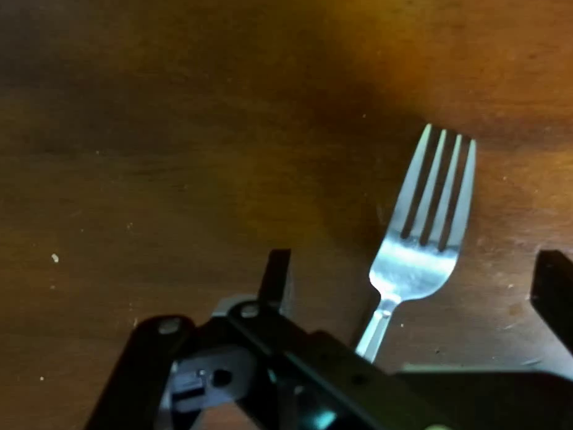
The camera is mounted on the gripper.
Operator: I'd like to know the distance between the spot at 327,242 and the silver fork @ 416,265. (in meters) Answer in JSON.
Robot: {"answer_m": 0.036}
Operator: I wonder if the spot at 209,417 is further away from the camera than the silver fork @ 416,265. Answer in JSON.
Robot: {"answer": true}
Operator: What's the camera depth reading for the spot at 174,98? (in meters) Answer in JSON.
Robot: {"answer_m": 0.163}
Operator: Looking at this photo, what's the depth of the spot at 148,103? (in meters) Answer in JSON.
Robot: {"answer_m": 0.164}
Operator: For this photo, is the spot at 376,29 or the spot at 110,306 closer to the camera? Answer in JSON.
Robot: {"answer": "spot at 376,29"}
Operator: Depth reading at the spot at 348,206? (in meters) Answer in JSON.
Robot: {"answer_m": 0.169}
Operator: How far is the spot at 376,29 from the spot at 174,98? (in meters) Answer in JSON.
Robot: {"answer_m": 0.074}
